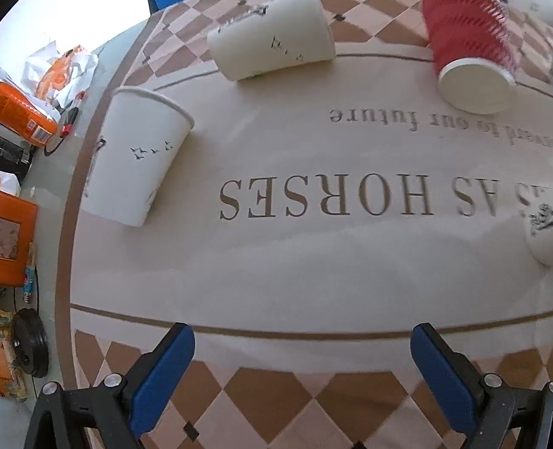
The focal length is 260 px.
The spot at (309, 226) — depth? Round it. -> 0.16 meters
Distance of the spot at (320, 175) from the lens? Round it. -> 0.17 meters
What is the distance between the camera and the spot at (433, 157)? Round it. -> 0.16 meters
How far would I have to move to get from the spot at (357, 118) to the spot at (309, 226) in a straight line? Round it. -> 0.09 meters
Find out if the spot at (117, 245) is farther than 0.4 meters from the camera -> no
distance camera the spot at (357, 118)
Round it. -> 0.18 meters
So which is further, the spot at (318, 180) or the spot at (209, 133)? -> the spot at (209, 133)
